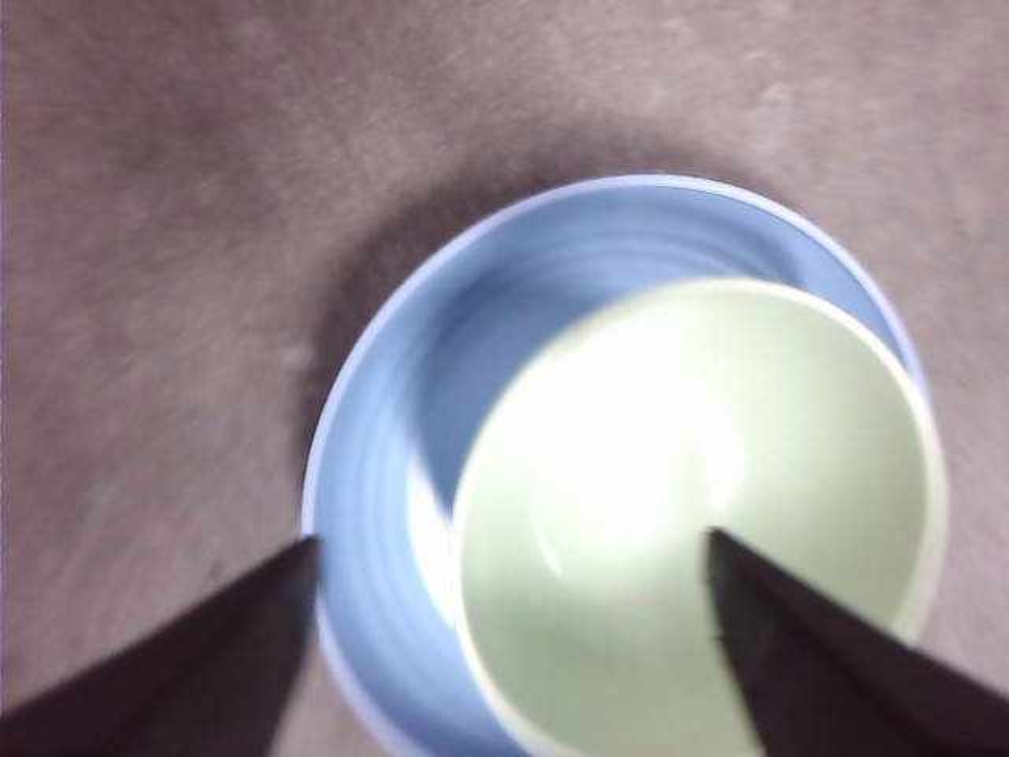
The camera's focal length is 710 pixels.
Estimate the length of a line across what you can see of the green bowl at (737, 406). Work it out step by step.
True span ~ 13.3 cm
Opposite edges: (454, 518), (945, 518)
Span in the image = 945 - 454 = 491 px
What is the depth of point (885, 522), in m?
0.204
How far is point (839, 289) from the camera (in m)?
0.221
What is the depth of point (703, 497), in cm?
23.9
